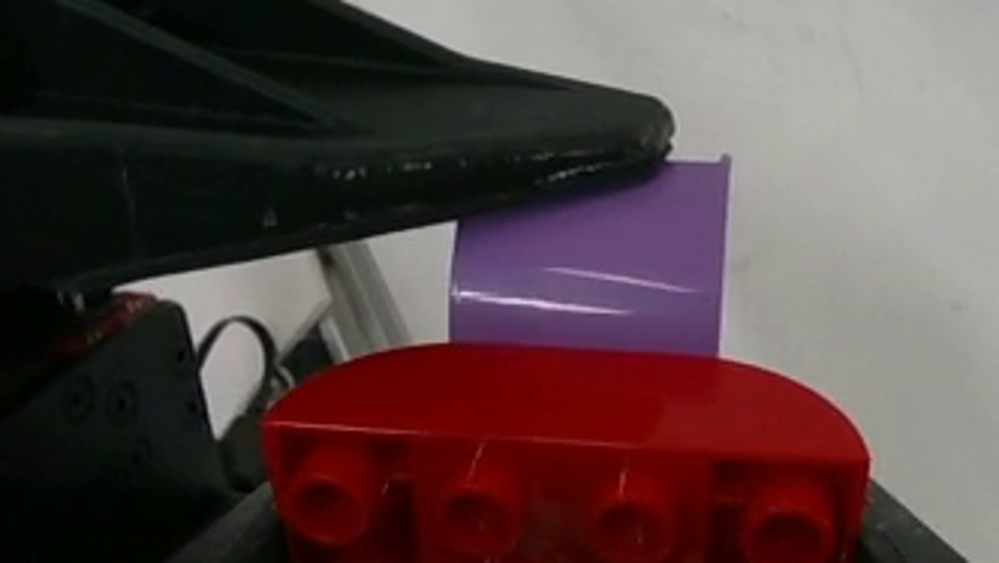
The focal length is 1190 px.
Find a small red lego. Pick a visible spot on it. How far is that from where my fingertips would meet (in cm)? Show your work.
Where the fingertips would meet: pixel (581, 503), depth ≈ 14.9 cm
Small red lego: pixel (491, 504), depth ≈ 12.0 cm
Forward = object depth - fingertip depth = 12.0 - 14.9 = -2.9 cm
Right of the fingertips ≈ -0.8 cm
Down from the fingertips ≈ -0.4 cm
Total distance = √(forward² + right² + down²) = √((-2.9)² + (-0.8)² + (-0.4)²) = 3.0 cm
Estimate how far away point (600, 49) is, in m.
0.490
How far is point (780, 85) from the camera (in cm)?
42.9
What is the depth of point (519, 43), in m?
0.522
